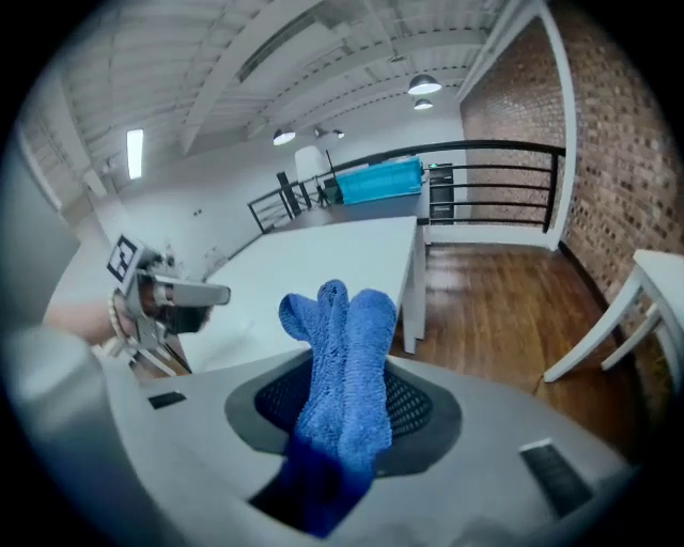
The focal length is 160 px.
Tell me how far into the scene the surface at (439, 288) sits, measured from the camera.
Roughly 1126 mm.
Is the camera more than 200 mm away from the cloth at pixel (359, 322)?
No.
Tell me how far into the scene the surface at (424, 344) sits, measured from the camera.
Maybe 852 mm.
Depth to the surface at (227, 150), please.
3135 mm, roughly.
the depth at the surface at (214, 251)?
It's 3304 mm away.
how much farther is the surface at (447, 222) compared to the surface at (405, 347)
My estimate is 678 mm.
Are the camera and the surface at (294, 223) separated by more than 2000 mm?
No.
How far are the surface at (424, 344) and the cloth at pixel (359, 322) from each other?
My estimate is 985 mm.
